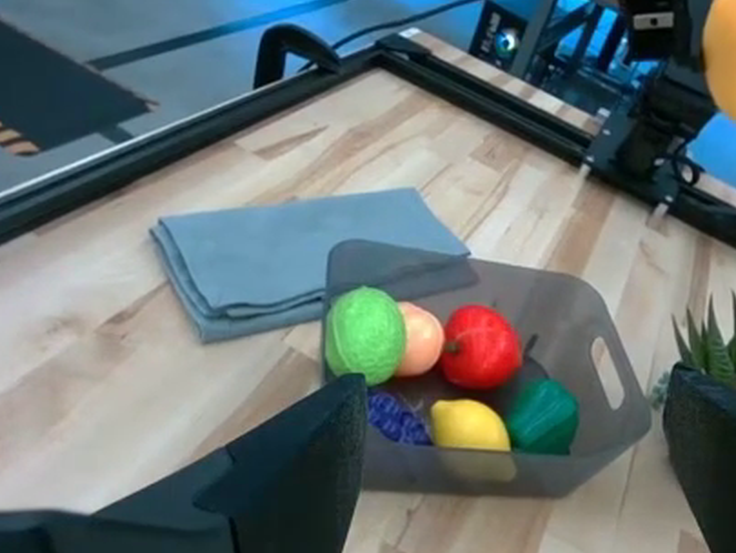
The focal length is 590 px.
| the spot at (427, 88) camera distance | 78 cm. |
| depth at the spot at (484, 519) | 35 cm. |
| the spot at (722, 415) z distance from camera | 8 cm. |
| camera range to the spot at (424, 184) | 61 cm. |
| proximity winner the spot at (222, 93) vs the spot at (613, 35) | The spot at (222, 93). |
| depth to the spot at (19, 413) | 34 cm. |
